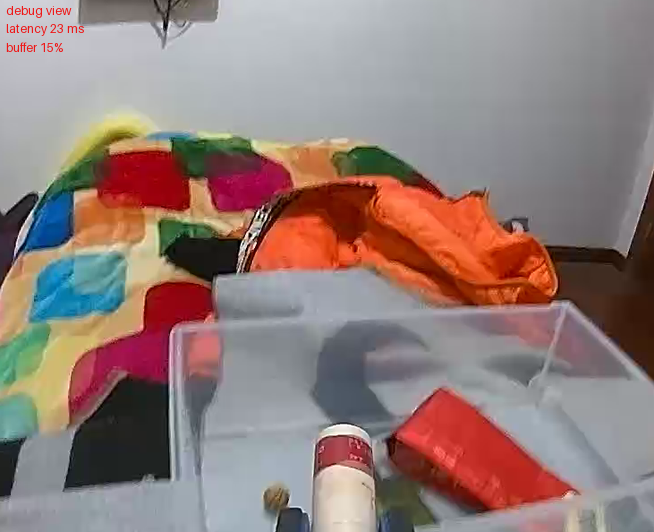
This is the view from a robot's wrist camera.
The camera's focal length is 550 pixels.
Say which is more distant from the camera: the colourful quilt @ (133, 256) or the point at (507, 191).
point at (507, 191)
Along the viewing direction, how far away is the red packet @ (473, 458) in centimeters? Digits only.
28.5
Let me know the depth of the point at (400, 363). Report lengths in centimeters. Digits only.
33.4
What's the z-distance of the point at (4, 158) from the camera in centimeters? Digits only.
154.1
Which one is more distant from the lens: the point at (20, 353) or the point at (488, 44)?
point at (488, 44)
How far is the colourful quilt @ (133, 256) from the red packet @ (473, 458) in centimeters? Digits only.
57.1
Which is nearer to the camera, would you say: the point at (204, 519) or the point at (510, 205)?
point at (204, 519)
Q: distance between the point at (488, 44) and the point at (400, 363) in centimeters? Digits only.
182.4
